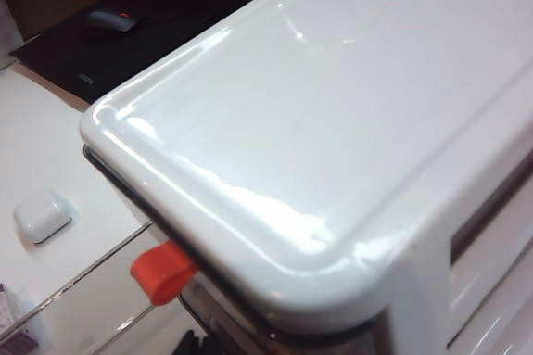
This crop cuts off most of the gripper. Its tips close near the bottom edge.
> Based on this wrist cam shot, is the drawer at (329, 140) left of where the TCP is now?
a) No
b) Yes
a
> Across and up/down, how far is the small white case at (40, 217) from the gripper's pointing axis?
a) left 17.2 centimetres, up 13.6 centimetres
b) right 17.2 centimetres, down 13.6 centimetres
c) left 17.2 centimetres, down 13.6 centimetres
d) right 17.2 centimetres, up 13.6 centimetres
c
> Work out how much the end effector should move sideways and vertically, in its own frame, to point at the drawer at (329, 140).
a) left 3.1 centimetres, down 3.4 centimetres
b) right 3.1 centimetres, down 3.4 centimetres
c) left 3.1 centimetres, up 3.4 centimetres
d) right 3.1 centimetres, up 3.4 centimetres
d
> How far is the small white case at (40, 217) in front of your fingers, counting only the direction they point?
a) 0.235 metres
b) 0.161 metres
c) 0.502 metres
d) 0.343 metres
a
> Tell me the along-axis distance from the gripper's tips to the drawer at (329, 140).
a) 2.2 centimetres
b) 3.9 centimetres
b
